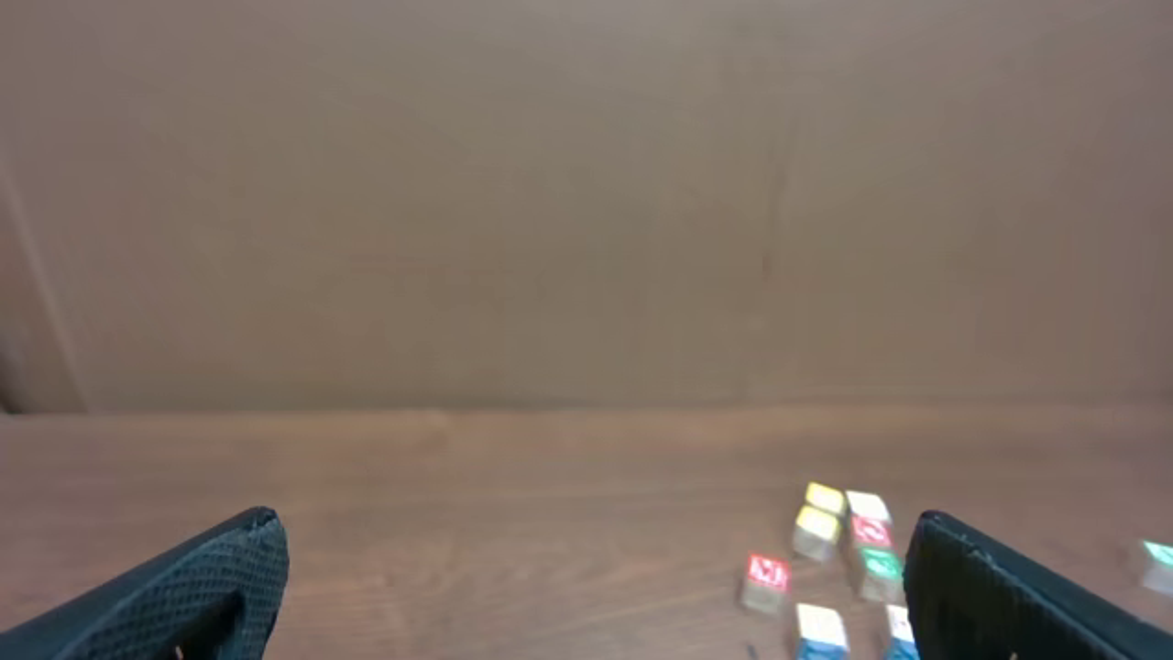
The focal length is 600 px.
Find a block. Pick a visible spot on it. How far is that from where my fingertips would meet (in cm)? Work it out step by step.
Where the fingertips would meet: pixel (582, 542), depth ≈ 9.5 cm
Block: pixel (767, 571), depth ≈ 48.2 cm
Ahead = object depth − fingertip depth = 48.2 − 9.5 = 38.7 cm
Right of the fingertips ≈ 14.6 cm
Down from the fingertips ≈ 16.1 cm
Total distance = √(ahead² + right² + down²) = √(38.7² + 14.6² + 16.1²) = 44.4 cm
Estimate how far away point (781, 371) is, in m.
0.762
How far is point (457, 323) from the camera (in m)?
0.692
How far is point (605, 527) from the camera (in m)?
0.559
